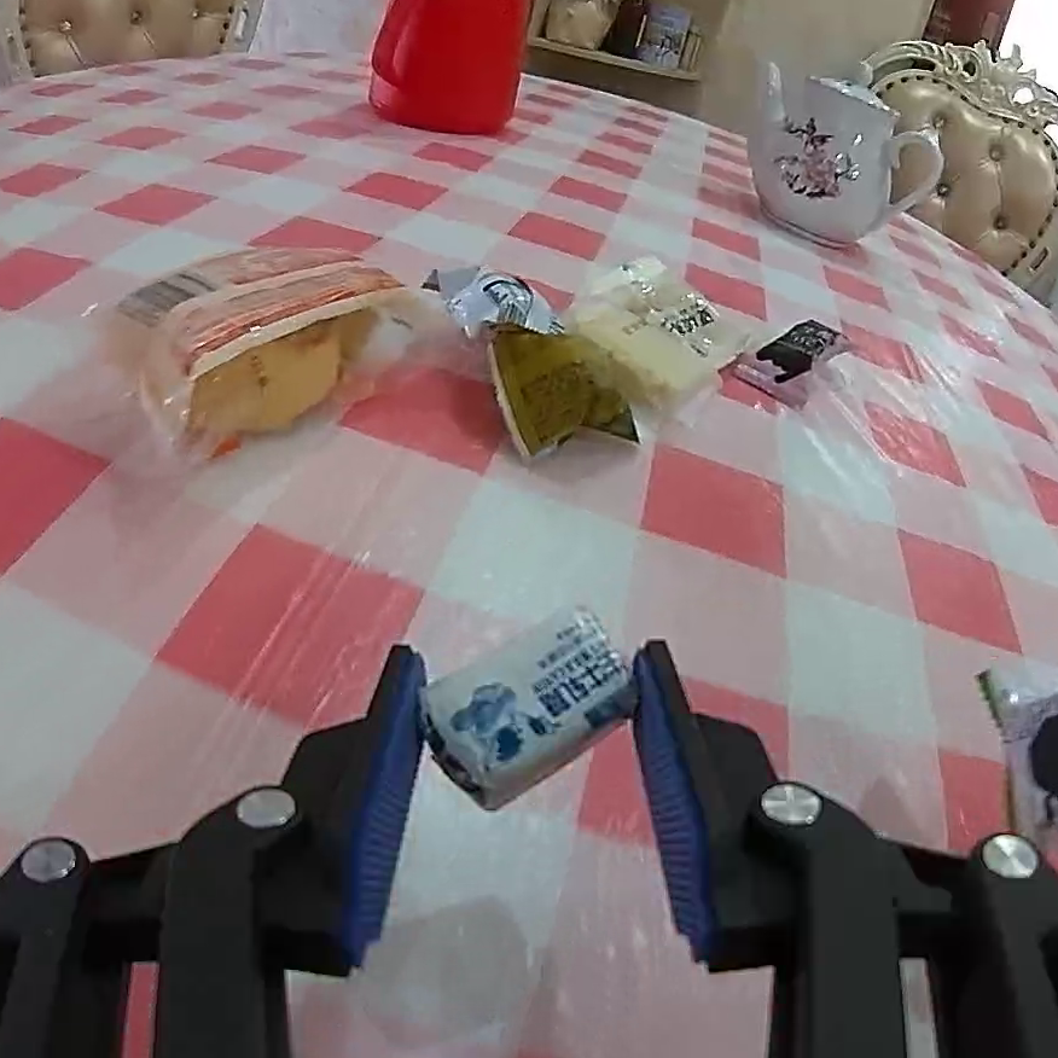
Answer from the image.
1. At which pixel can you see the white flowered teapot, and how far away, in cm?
832,156, 54.9 cm
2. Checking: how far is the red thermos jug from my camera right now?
54.3 cm
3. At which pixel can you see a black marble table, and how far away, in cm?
no black marble table in this image
